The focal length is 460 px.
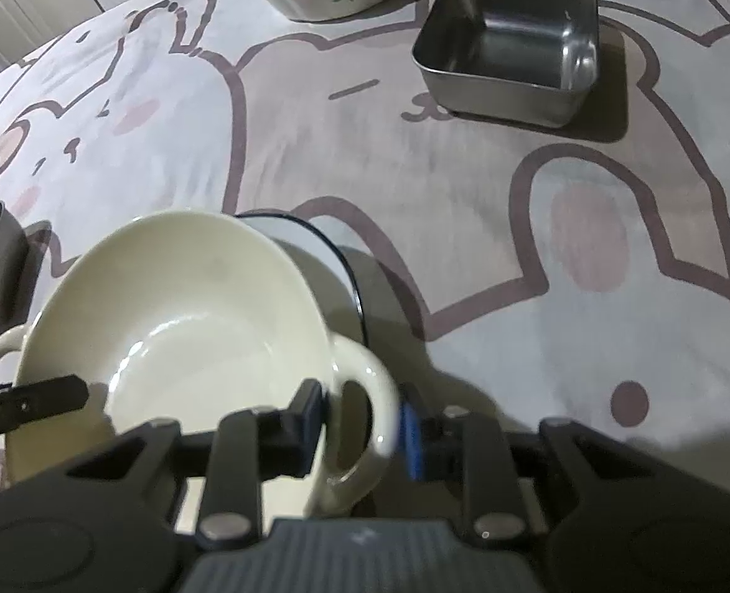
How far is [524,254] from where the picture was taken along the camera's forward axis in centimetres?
22.0

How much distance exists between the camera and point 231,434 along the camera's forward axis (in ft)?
0.285

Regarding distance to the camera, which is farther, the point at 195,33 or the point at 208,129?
the point at 195,33

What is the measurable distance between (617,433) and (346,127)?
232mm

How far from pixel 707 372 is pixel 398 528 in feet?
0.650

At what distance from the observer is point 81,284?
195mm

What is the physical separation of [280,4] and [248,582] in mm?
395

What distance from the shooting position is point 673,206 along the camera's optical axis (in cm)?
21.0

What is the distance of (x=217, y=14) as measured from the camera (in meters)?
0.385

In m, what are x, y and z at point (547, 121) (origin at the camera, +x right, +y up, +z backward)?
(0.104, 0.099, -0.235)

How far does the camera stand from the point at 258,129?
0.979 feet

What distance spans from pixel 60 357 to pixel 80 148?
25.1 centimetres

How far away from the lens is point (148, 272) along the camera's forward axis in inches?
7.96

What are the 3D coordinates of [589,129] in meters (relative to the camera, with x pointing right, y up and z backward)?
(0.134, 0.099, -0.241)

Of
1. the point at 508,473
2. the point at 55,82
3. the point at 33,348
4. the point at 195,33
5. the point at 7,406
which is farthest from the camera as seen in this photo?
the point at 55,82

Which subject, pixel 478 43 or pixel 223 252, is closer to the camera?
pixel 223 252

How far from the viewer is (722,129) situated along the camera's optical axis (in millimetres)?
220

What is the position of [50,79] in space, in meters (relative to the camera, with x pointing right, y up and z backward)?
(-0.400, 0.274, -0.441)

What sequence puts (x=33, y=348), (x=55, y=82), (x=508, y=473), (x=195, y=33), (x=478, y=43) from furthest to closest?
(x=55, y=82)
(x=195, y=33)
(x=478, y=43)
(x=33, y=348)
(x=508, y=473)

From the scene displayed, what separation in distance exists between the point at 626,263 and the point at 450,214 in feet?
0.315

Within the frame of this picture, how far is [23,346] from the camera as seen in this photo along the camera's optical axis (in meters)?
0.181

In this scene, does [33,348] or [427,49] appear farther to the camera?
[427,49]

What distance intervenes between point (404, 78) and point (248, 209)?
0.449ft
